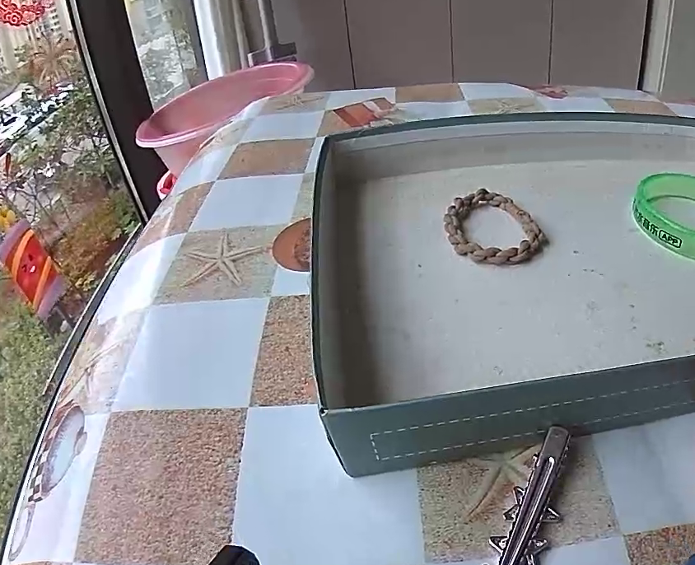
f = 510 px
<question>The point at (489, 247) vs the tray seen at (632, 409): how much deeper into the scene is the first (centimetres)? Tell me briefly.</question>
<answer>8.3 cm, approximately.</answer>
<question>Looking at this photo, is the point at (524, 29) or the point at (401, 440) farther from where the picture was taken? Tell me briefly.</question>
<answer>The point at (524, 29), by depth.</answer>
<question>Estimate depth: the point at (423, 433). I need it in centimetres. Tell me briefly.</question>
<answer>Looks like 14.5 cm.</answer>
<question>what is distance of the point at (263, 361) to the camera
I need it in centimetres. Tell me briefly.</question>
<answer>I'd estimate 20.9 cm.</answer>
